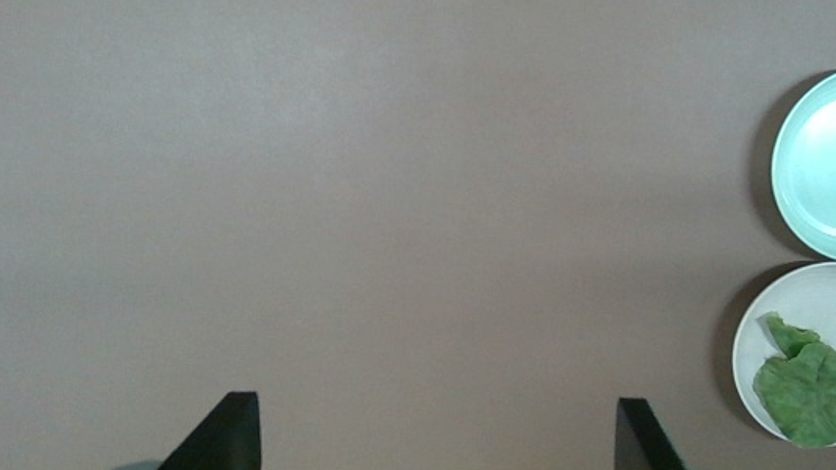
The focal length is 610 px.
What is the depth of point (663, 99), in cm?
61.0
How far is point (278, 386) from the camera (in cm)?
64.4
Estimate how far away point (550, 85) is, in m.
0.608
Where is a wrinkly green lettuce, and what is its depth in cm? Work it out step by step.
Pixel: (803, 386)
Edges: (803, 330), (803, 447)
Apparent span = 447 - 330 = 117 px
Physical span ≈ 12.2 cm
Distance = focal length * physical span / apparent span = 610 * 12.2 / 117 = 63.6 cm
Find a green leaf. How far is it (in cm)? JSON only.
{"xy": [793, 339], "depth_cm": 62.2}
